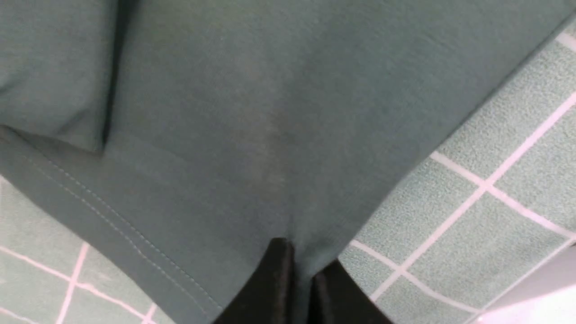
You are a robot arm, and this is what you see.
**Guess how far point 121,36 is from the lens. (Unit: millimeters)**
133 millimeters

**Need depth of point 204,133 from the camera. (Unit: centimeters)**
14.3 centimeters

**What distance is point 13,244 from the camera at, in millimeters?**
185 millimeters

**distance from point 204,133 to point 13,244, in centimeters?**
11.5 centimeters

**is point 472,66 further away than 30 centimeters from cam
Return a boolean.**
false

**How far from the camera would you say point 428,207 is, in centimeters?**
14.7 centimeters

